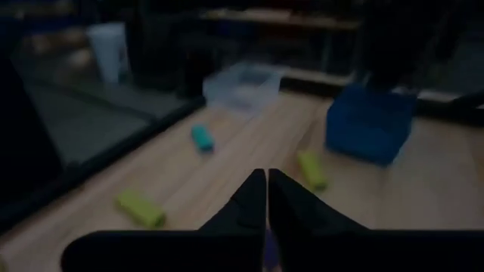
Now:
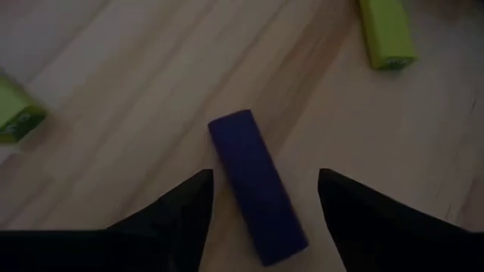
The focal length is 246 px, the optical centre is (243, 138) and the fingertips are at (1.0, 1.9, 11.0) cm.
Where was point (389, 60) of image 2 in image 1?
[314, 185]
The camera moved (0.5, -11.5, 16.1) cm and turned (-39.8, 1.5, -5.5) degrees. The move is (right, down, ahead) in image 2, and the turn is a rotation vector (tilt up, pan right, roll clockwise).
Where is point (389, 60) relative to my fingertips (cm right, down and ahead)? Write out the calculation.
In image 1: (314, 185)
Lens distortion: small
Without the rotation = (314, 185) rotated by (39.8, -1.5, 5.5) degrees = (318, 10)
Parallax in x = 318 − 389 = -71 px
Pixels from centre = 318 − 243 = 75 px
Depth = (focal length × move right − pixels from centre × move ahead) / parallax = (246 × 0.5 − 75 × 16.1) / (-71) = (123 − 1207.5) / (-71) = -1084.5 / (-71) = 15.3 cm
Right of the camera ≈ 9.2 cm
Down from the camera ≈ -4.9 cm
From the fingertips = (right, down, depth) − fingertips = (9.2, -4.9, 15.3) − (1.0, 1.9, 11.0) = (8.2, -6.8, 4.3) cm
Is that point where the fingertips would close? no
